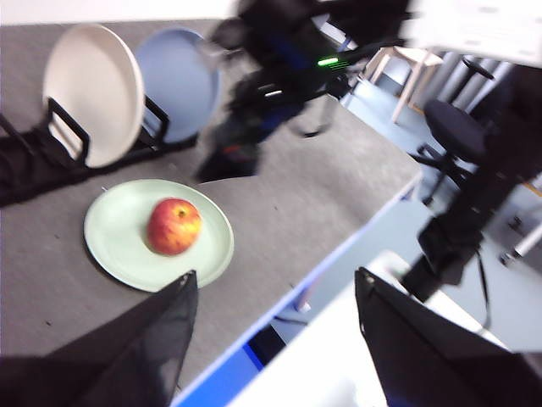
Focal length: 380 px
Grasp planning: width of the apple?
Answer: I'd say 2.7 inches.
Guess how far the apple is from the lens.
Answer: It's roughly 20.4 inches from the lens.
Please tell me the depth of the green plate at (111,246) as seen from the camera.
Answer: About 20.6 inches.
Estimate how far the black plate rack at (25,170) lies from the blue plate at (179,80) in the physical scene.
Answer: That's roughly 11.3 inches.
